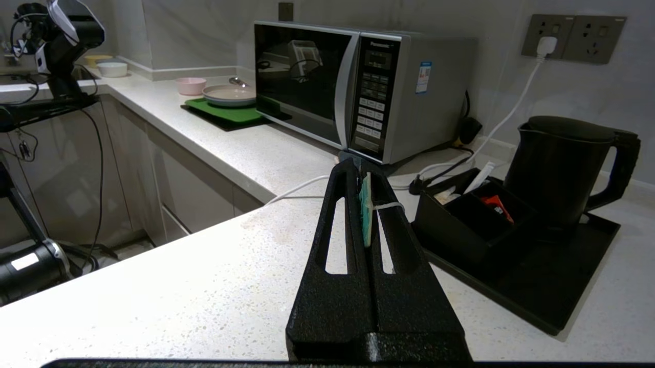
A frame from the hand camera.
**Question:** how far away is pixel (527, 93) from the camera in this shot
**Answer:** approx. 79.8 cm

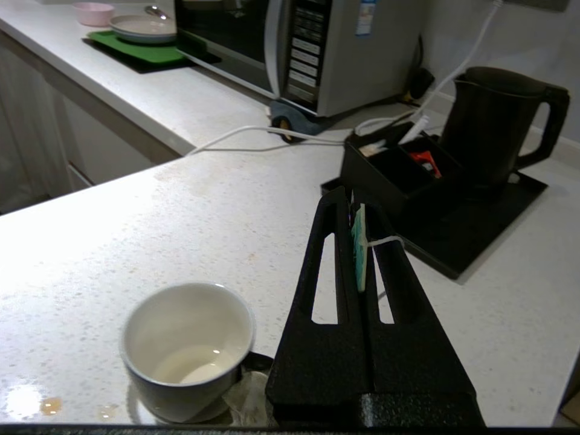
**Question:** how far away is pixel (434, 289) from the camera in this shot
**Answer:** approx. 47.1 cm

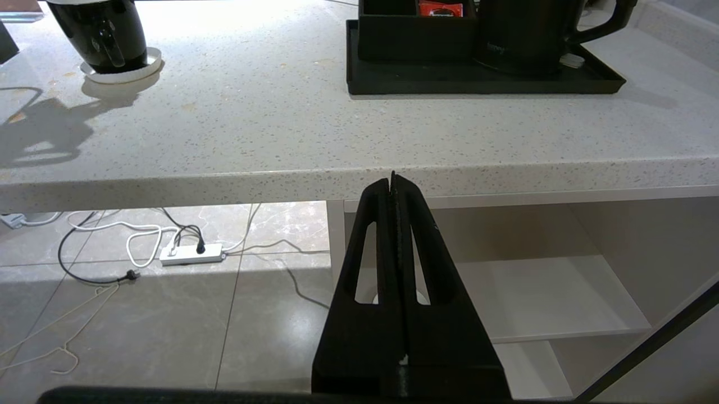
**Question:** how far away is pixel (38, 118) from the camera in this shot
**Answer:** approx. 41.2 cm

